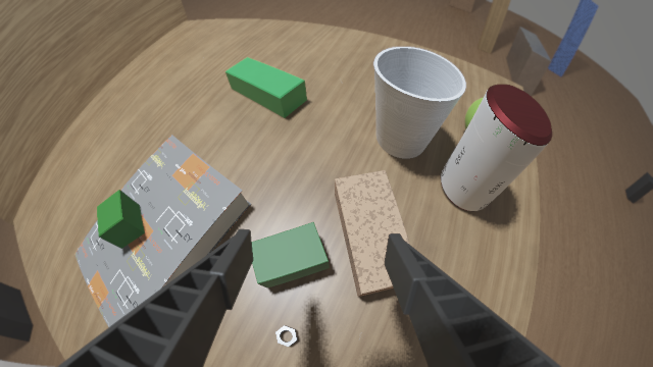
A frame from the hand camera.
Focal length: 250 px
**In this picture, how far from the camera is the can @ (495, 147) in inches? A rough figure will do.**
6 inches

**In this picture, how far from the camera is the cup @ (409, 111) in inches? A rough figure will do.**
8 inches

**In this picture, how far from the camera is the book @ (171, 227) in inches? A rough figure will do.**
8 inches

